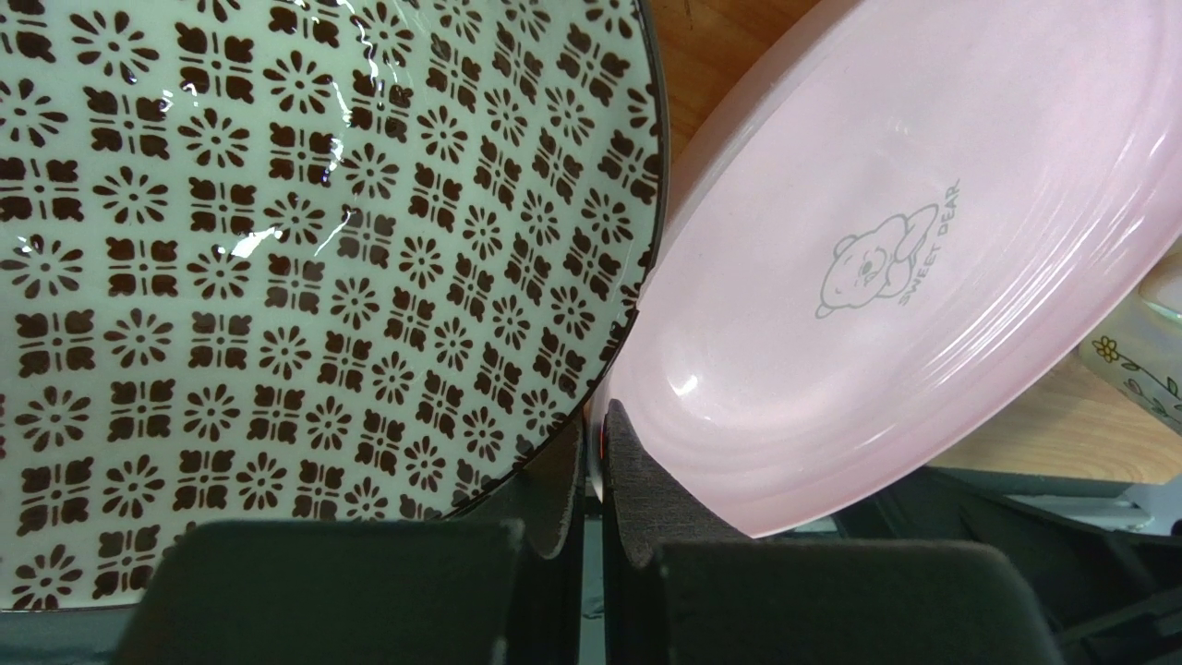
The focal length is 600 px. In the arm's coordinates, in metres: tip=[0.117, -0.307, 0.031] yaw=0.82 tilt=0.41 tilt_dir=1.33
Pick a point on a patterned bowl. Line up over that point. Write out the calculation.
Patterned bowl: at (278, 249)
Where the gripper would land: (571, 365)
Gap right in the image ≈ -0.061 m
Gap up in the image ≈ 0.047 m
Image right, in the arm's axes = (cos(yaw), sin(yaw)) = (cos(0.82), sin(0.82)) = (0.682, 0.731)
Image up, in the arm's axes = (-sin(yaw), cos(yaw)) = (-0.731, 0.682)
Move = gap right * image right + gap up * image up = -0.061 * (0.682, 0.731) + 0.047 * (-0.731, 0.682) = (-0.076, -0.013) m
Goal = tip + move = (0.117, -0.307) + (-0.076, -0.013) = (0.041, -0.320) m
Length of the move = sqrt((-0.076)^2 + (-0.013)^2) = 0.077 m
Lined up before the move (within 0.02 m)? 0.077 >= 0.02, so no
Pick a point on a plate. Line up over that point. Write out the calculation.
Plate: at (902, 249)
Where the gripper would land: (571, 365)
Gap right in the image ≈ 0.109 m
Gap up in the image ≈ 0.014 m
Image right, in the arm's axes = (cos(yaw), sin(yaw)) = (cos(0.82), sin(0.82)) = (0.682, 0.731)
Image up, in the arm's axes = (-sin(yaw), cos(yaw)) = (-0.731, 0.682)
Move = gap right * image right + gap up * image up = 0.109 * (0.682, 0.731) + 0.014 * (-0.731, 0.682) = (0.064, 0.089) m
Goal = tip + move = (0.117, -0.307) + (0.064, 0.089) = (0.181, -0.218) m
Length of the move = sqrt(0.064^2 + 0.089^2) = 0.110 m
Lined up before the move (within 0.02 m)? 0.110 >= 0.02, so no
